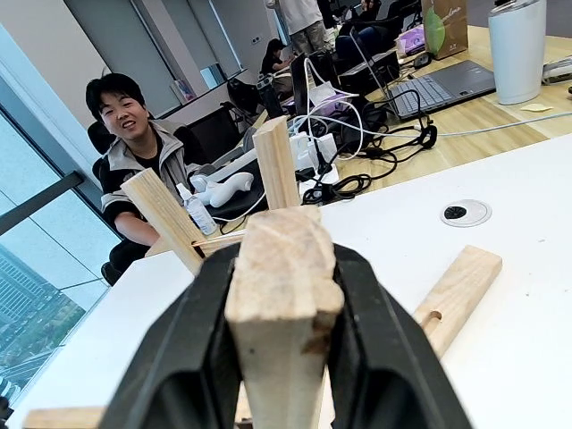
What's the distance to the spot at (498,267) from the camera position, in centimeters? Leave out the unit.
27.4
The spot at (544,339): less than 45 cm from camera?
yes
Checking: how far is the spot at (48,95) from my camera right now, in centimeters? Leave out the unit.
133.0
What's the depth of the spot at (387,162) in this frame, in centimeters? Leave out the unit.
58.0
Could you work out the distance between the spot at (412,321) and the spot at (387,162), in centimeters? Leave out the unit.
57.6
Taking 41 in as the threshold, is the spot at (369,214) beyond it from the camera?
no
